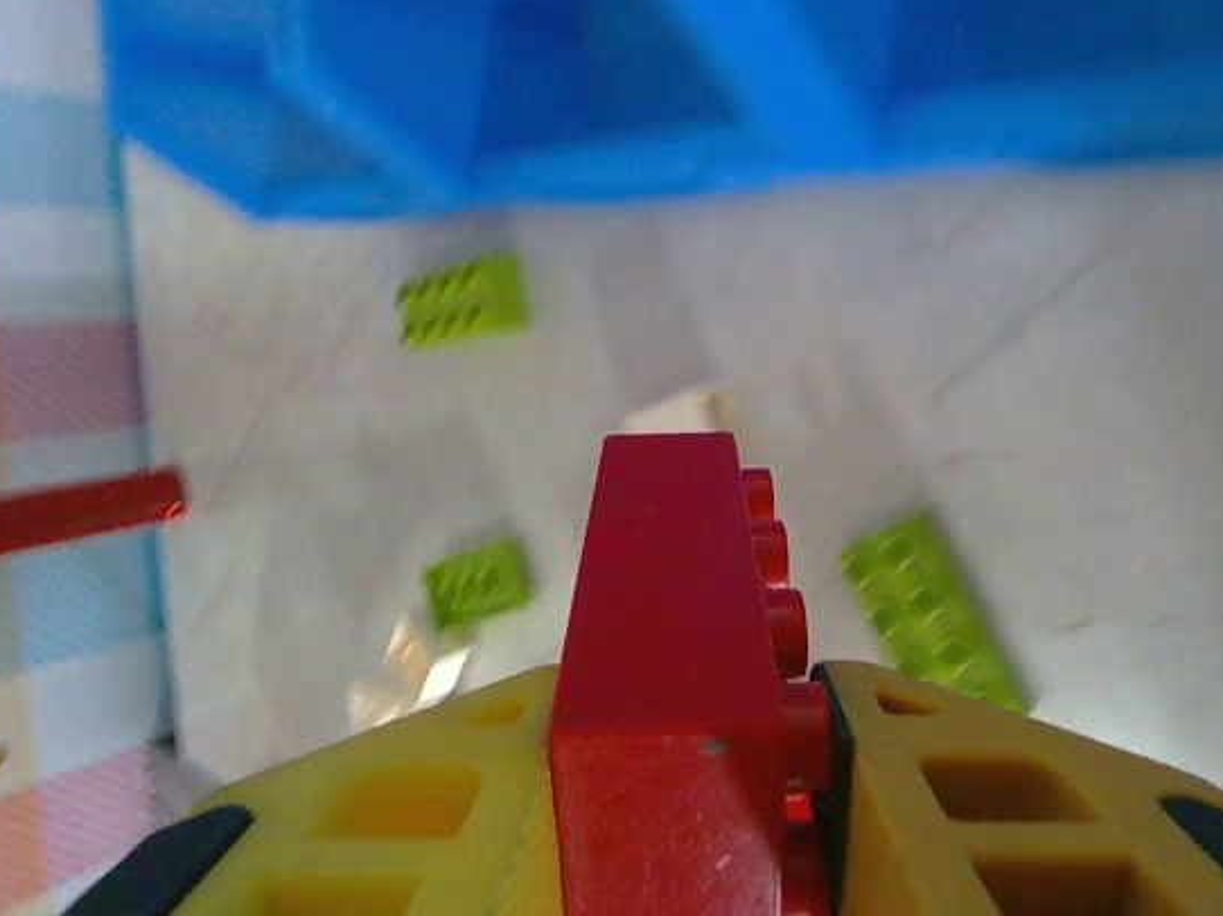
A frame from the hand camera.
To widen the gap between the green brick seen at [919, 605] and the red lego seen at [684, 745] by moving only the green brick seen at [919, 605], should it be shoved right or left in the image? right
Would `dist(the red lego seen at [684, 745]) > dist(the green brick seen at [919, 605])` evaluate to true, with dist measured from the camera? no
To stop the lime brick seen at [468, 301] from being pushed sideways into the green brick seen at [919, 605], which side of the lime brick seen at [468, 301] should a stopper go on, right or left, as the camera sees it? right
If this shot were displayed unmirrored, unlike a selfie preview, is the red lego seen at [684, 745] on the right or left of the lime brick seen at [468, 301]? right
